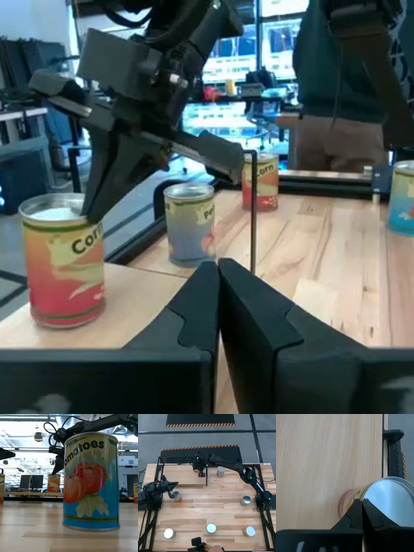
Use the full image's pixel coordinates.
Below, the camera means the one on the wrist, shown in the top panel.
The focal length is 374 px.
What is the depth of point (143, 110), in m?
0.286
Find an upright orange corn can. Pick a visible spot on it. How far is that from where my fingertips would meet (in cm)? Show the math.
Where the fingertips would meet: at (215, 276), depth ≈ 11.0 cm
Upright orange corn can: at (63, 265), depth ≈ 32.2 cm
Ahead = object depth - fingertip depth = 32.2 - 11.0 = 21.2 cm
Right of the fingertips ≈ -11.1 cm
Down from the fingertips ≈ 2.8 cm
Total distance = √(ahead² + right² + down²) = √(21.2² + (-11.1)² + 2.8²) = 24.1 cm
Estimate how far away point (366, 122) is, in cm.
102.6
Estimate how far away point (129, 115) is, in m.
0.288
